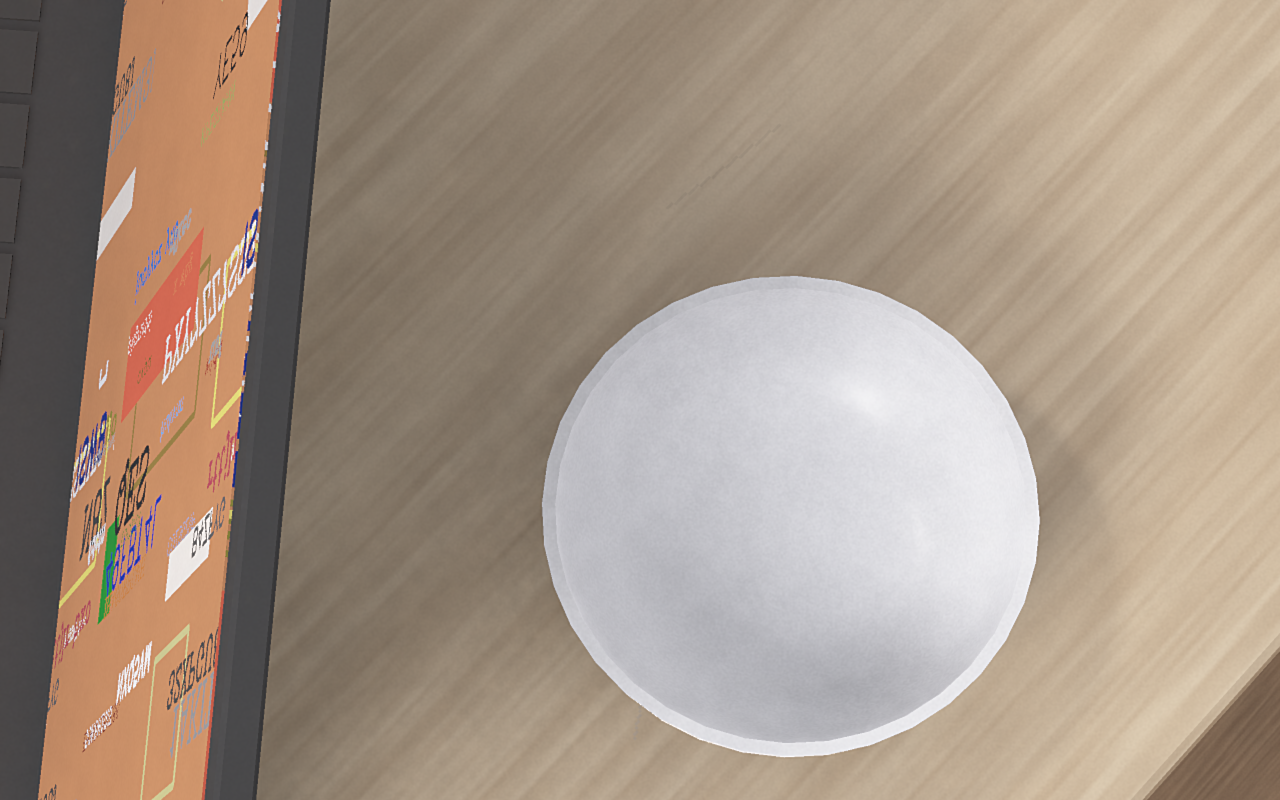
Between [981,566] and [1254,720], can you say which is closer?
[981,566]

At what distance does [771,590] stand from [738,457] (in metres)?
0.033

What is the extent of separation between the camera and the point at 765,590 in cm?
99.3

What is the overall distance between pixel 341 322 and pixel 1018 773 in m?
0.195

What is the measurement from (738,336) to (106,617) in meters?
0.177

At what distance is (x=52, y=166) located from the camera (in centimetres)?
101.1

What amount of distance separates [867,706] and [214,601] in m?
0.230

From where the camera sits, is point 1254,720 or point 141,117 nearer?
point 141,117

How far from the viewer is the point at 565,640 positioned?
993 millimetres

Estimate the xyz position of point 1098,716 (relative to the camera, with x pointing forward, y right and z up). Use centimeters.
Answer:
(99.0, 10.8, -7.4)

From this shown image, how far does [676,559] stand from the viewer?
99.5cm

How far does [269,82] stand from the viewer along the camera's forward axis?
816 mm

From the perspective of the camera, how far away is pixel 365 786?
982mm

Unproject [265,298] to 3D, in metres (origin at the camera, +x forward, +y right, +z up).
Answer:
(0.793, -0.070, 0.019)

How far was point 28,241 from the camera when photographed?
3.298 ft

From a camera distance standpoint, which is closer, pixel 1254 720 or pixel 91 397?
pixel 91 397

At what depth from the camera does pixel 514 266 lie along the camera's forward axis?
102.0cm
